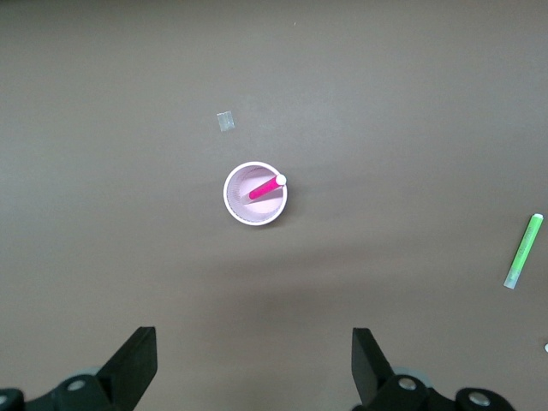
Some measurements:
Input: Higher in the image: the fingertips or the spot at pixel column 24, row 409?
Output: In the image, the fingertips appear higher than the spot at pixel column 24, row 409.
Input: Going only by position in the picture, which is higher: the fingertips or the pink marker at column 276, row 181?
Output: The pink marker at column 276, row 181 is higher in the picture.
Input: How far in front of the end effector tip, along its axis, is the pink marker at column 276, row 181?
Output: 29.8 cm in the pointing direction.
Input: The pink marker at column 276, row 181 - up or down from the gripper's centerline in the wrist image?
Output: It has to go up to point at the pink marker at column 276, row 181.
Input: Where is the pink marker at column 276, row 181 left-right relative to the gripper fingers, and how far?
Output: Should be 1.0 cm right.
